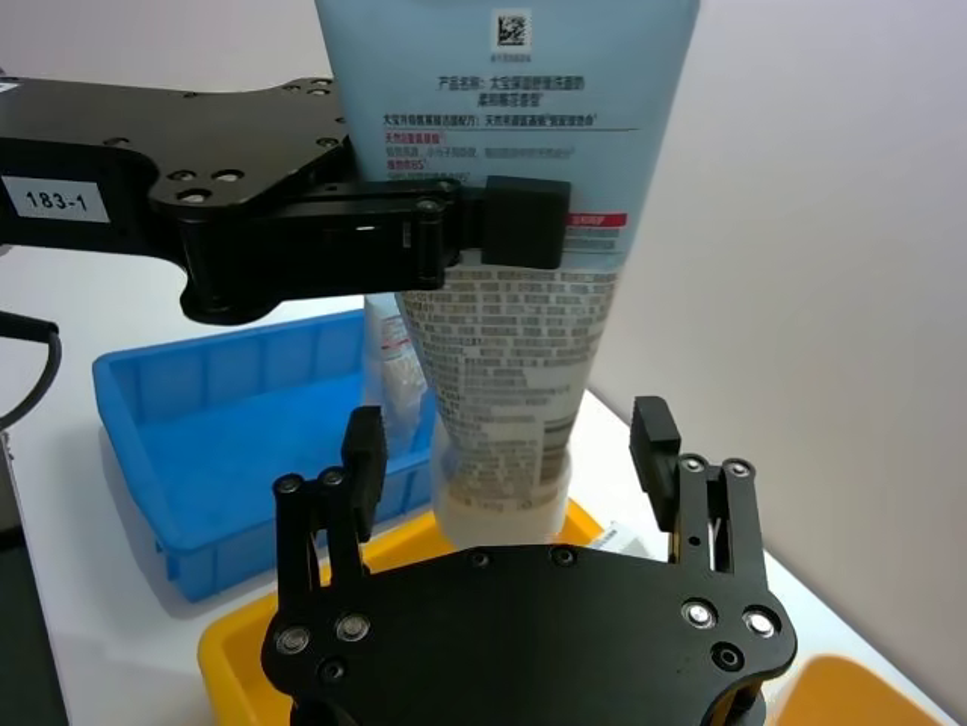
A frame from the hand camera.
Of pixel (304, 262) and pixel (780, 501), pixel (780, 501) is lower.
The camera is 0.370 m above the work surface.
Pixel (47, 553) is 0.000 m above the work surface.
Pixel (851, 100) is 0.348 m above the work surface.
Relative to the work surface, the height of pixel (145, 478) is 0.072 m.
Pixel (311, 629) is 0.277 m above the work surface.
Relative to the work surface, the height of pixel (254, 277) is 0.309 m.
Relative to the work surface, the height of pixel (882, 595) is 0.036 m.
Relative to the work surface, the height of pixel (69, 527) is 0.000 m.
